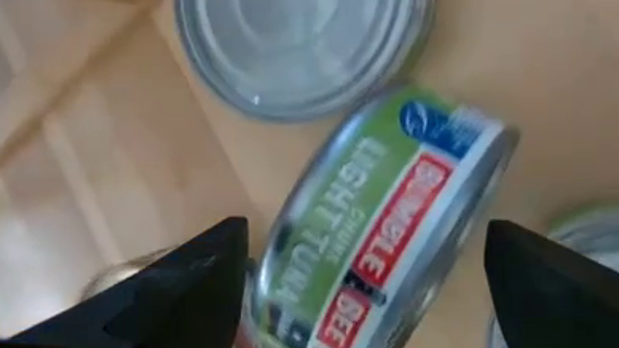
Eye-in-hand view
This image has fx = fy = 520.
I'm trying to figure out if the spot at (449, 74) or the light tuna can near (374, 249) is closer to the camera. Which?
The light tuna can near (374, 249).
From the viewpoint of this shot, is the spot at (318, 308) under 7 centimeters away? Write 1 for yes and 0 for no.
0
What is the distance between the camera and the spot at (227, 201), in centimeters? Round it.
22 centimeters.
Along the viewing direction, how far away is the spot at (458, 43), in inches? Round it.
6 inches.
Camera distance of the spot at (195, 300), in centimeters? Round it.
7 centimeters.
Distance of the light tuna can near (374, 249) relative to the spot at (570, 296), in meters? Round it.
0.04 meters.
